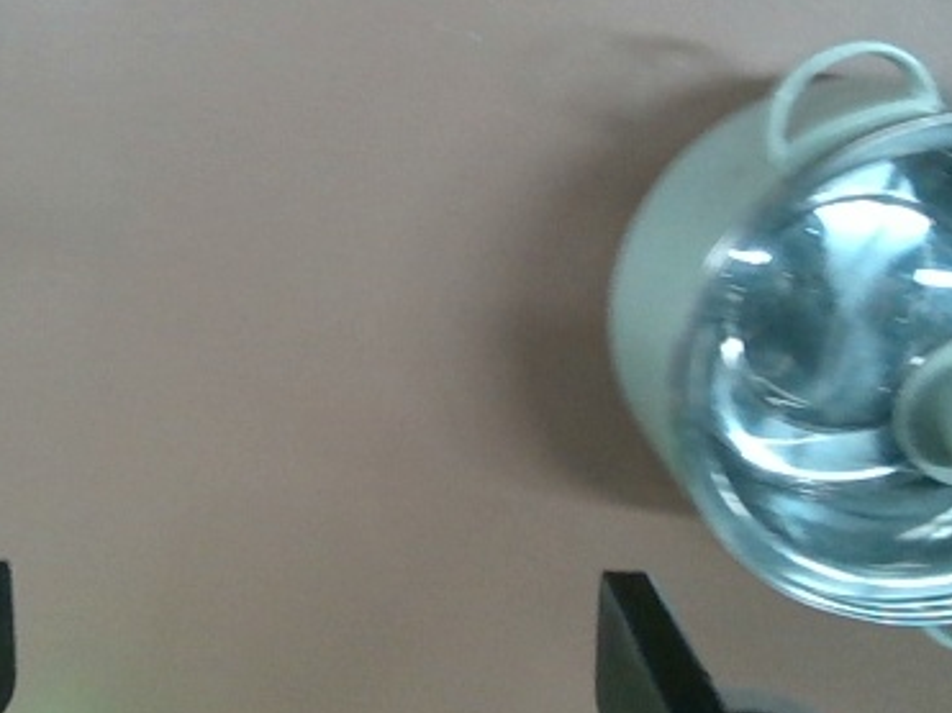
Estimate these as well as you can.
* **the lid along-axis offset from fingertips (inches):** 9
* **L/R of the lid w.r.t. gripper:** right
